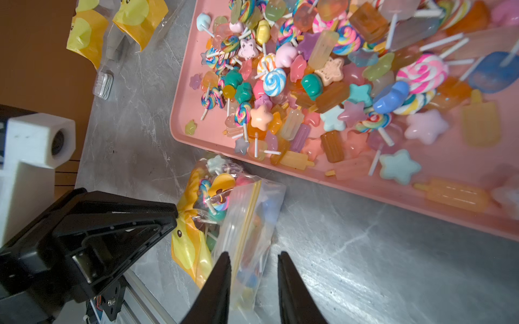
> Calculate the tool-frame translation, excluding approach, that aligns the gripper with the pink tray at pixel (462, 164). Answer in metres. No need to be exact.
Move the gripper 0.14 m to the right and 0.03 m up.
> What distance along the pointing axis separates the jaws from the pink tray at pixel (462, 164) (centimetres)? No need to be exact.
5 cm in the pointing direction.
